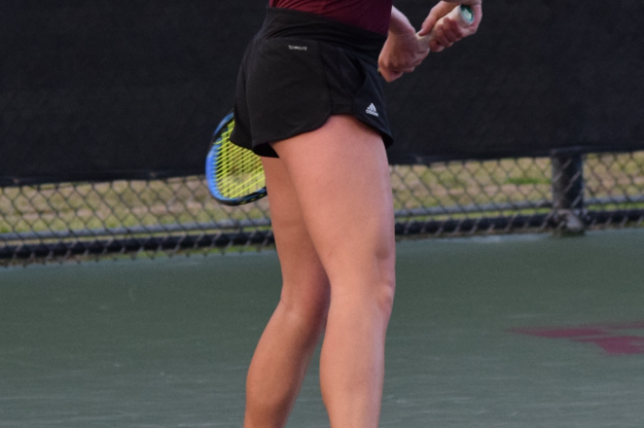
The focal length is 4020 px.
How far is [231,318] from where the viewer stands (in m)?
12.2

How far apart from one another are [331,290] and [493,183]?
9848 millimetres

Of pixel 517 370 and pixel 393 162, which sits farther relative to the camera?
pixel 393 162

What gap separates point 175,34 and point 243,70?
6996mm

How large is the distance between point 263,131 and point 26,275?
291 inches

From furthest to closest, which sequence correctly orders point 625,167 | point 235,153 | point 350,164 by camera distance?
1. point 625,167
2. point 235,153
3. point 350,164

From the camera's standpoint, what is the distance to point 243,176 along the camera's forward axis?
8.07 metres

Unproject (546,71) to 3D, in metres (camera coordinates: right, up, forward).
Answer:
(0.82, 0.52, 14.70)

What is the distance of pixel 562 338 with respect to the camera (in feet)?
37.1

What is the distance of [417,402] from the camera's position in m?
9.67

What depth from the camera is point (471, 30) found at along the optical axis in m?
6.94

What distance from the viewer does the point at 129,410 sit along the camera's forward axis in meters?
9.63

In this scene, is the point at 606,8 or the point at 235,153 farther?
the point at 606,8

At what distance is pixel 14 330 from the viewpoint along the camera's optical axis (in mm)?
11877

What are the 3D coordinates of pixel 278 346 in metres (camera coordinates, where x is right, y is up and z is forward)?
(-0.07, -0.23, 6.95)

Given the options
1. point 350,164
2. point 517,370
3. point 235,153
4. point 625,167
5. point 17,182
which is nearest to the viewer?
point 350,164

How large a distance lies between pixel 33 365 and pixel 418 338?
3.94 feet

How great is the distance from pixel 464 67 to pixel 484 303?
2112 millimetres

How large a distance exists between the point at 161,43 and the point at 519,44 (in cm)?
152

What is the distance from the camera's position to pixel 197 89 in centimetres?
1387

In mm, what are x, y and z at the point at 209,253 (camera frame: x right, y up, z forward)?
(-411, -144, 14730)

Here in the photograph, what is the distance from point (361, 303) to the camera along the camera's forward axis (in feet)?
21.5
